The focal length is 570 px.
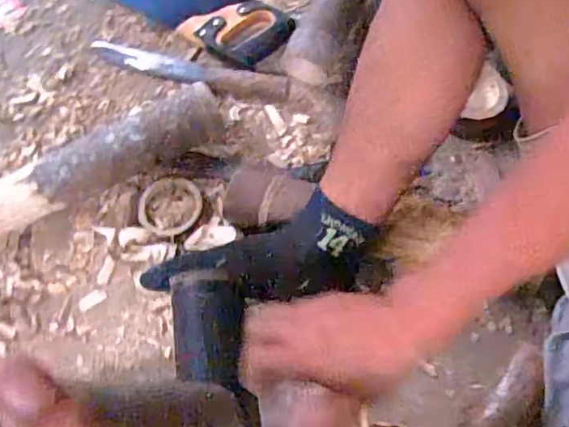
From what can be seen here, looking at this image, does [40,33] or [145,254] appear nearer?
[145,254]

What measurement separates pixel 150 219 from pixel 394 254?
304 millimetres

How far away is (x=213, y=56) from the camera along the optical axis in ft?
2.61

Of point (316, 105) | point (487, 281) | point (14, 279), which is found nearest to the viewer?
point (487, 281)

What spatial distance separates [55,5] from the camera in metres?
0.85

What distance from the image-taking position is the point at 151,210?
70.3 centimetres

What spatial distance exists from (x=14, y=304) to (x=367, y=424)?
415mm

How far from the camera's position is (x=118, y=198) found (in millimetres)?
707

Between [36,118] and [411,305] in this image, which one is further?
[36,118]

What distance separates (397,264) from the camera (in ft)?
1.90

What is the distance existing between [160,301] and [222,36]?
381mm

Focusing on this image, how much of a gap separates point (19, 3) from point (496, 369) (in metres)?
0.84

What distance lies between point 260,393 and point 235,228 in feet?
0.62

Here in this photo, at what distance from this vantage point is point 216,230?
26.50 inches

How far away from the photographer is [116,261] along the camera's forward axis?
0.68m

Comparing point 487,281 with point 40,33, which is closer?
point 487,281

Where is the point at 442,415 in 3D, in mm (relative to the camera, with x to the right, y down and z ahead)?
(155, 198, 579)

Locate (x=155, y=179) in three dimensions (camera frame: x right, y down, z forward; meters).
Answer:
(-0.160, -0.043, 0.702)

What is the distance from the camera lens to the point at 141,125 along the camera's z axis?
0.69m

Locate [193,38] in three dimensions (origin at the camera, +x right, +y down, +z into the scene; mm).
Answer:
(-131, -252, 803)

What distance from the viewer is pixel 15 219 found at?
69.5cm

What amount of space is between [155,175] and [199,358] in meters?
0.24

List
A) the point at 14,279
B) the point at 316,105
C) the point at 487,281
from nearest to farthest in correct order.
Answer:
the point at 487,281 → the point at 14,279 → the point at 316,105
